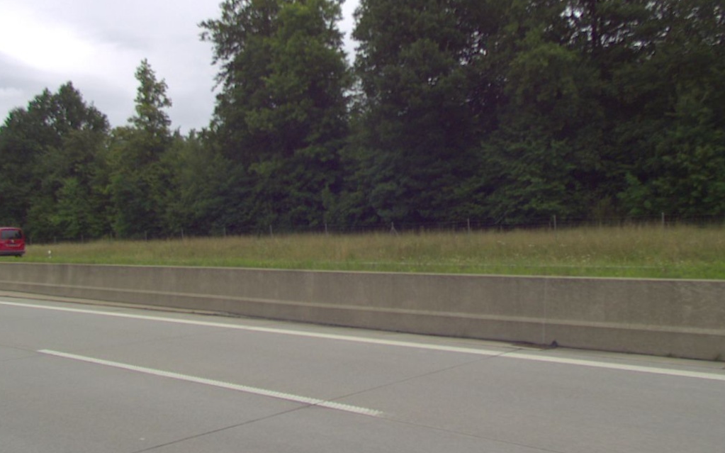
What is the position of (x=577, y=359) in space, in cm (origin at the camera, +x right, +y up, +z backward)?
(262, -159, -884)

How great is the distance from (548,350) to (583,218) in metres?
42.8

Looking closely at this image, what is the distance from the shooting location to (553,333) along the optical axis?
10.3 m

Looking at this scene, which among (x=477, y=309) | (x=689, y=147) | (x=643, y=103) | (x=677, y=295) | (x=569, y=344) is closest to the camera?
(x=677, y=295)

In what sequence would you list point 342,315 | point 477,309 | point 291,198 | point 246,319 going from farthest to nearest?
1. point 291,198
2. point 246,319
3. point 342,315
4. point 477,309

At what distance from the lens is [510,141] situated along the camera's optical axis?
49.9m

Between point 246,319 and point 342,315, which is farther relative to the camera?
point 246,319

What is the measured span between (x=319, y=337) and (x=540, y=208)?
38.6 m

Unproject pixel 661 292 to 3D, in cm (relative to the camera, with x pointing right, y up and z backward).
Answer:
(393, -85, -956)

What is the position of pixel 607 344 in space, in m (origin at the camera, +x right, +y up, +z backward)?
(3.34, -1.57, -9.86)

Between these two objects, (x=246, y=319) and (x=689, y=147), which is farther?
(x=689, y=147)

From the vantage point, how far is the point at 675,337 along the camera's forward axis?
9383 millimetres

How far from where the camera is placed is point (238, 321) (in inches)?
540

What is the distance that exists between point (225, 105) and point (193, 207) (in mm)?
12815

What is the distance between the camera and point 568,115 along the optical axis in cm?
4718

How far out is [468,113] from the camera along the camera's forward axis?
178 feet

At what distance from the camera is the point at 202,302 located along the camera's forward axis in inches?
621

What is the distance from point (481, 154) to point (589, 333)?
4373 cm

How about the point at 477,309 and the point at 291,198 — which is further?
the point at 291,198

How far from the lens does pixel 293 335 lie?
448 inches

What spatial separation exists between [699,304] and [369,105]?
174ft

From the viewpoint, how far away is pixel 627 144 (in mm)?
48939

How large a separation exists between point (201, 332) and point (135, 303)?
21.0 ft
